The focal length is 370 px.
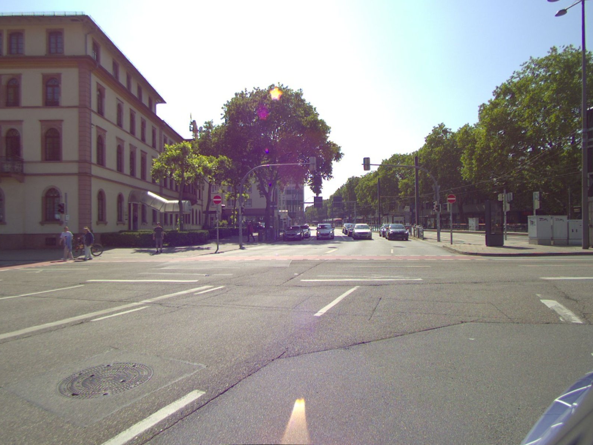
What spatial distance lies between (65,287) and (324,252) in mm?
12570

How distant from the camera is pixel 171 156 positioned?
91.6 feet

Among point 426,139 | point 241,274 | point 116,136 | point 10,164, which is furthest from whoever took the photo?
point 426,139

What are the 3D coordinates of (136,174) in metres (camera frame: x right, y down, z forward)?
(-15.40, -4.40, 34.31)

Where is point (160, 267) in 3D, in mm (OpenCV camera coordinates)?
(-5239, 1643, 13796)

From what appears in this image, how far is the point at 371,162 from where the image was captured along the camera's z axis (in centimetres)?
3041

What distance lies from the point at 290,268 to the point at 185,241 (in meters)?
17.1

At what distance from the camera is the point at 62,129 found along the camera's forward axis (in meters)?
24.8

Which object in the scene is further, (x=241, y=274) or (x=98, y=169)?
(x=98, y=169)

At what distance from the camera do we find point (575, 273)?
10267 millimetres

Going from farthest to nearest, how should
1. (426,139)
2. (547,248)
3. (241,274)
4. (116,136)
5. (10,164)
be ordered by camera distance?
(426,139)
(116,136)
(10,164)
(547,248)
(241,274)

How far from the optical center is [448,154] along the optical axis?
69857mm

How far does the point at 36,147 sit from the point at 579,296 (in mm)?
30092

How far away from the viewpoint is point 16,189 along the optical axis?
80.4ft

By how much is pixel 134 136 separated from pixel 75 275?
84.0 ft

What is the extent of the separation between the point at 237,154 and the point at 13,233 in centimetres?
2245

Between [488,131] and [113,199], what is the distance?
44.9m

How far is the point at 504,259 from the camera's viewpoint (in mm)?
15458

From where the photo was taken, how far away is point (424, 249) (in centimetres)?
2145

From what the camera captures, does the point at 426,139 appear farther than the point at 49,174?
Yes

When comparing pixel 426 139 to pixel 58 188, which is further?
pixel 426 139

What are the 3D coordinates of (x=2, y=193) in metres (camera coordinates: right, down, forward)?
(-20.61, -1.99, 24.43)

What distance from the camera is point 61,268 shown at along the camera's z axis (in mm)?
13636
